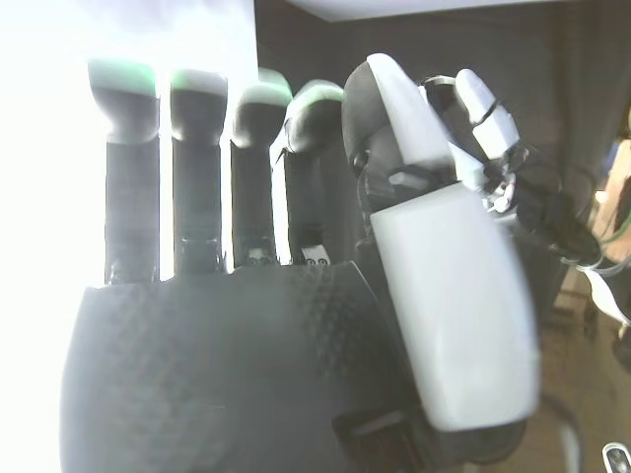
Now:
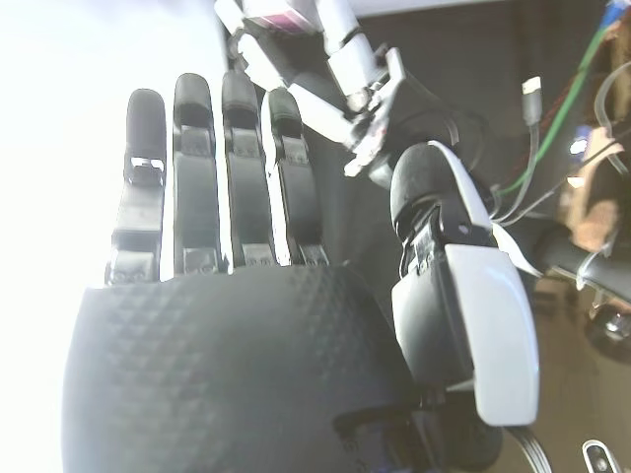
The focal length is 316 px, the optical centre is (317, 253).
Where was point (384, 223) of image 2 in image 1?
hidden
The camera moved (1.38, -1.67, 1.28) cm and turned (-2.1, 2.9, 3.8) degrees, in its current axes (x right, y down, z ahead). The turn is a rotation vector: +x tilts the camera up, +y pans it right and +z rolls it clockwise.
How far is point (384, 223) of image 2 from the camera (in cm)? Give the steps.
In image 1: hidden, so can't triangulate
Depth by eye: about 102.7 cm
